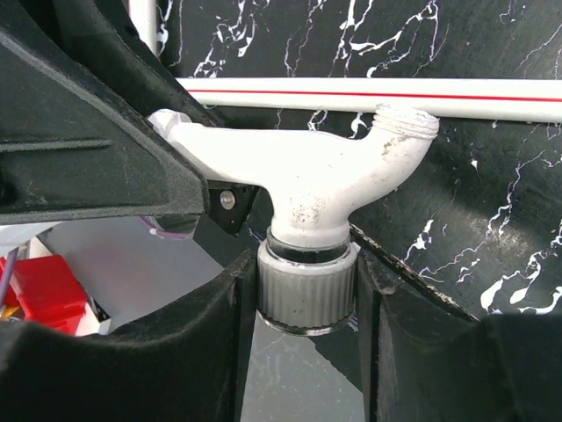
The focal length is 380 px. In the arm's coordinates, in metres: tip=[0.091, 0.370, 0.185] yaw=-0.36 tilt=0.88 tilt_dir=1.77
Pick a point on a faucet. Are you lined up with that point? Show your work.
Faucet: at (325, 173)
Where the gripper would land if lowered vertically: (307, 259)
Error right in the image ~ 0.020 m
Error up in the image ~ 0.035 m
Image right, in the arm's axes = (cos(yaw), sin(yaw)) = (cos(-0.36), sin(-0.36)) = (0.936, -0.352)
Image up, in the arm's axes = (-sin(yaw), cos(yaw)) = (0.352, 0.936)
Move = error right * image right + error up * image up = 0.020 * (0.936, -0.352) + 0.035 * (0.352, 0.936) = (0.031, 0.026) m
New position = tip + move = (0.091, 0.370) + (0.031, 0.026) = (0.122, 0.396) m
Length of the move = sqrt(0.031**2 + 0.026**2) = 0.040 m
Lined up (within 0.02 m)? 0.040 >= 0.02, so no
